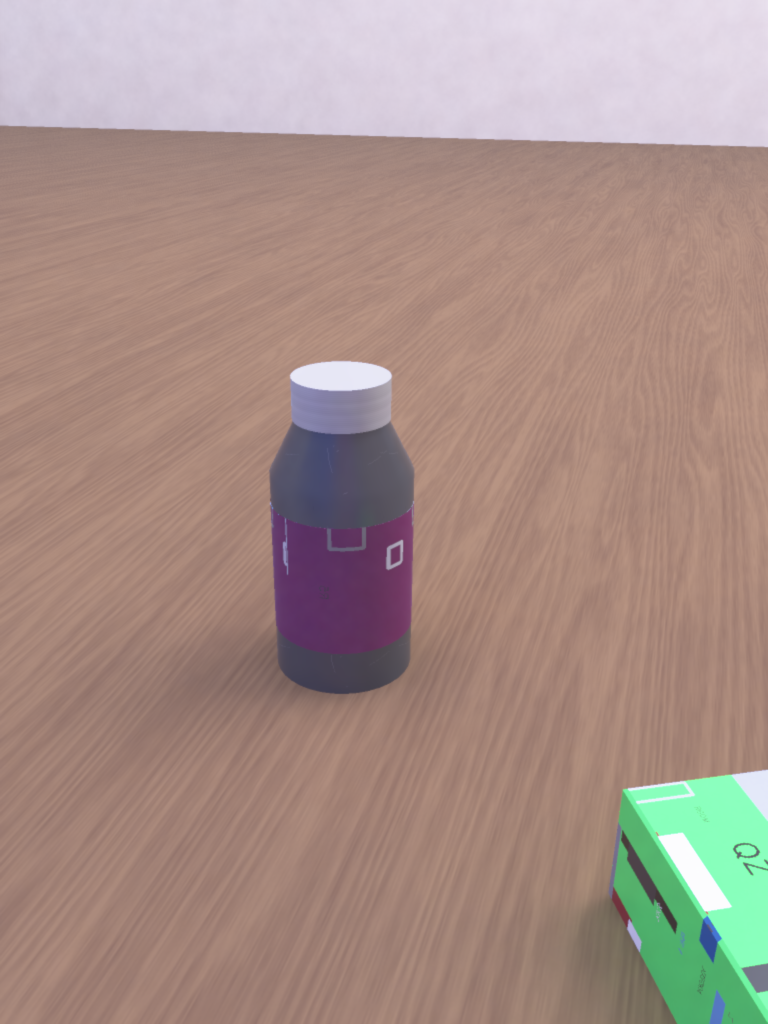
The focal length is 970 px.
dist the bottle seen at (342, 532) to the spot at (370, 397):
0.040 m
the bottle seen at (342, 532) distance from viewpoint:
0.284 m
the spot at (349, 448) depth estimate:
0.280 m
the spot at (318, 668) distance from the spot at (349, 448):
0.073 m
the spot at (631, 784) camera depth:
0.270 m
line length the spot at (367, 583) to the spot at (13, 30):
3.345 m
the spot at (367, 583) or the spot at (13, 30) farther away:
The spot at (13, 30)
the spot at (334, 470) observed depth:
0.280 m
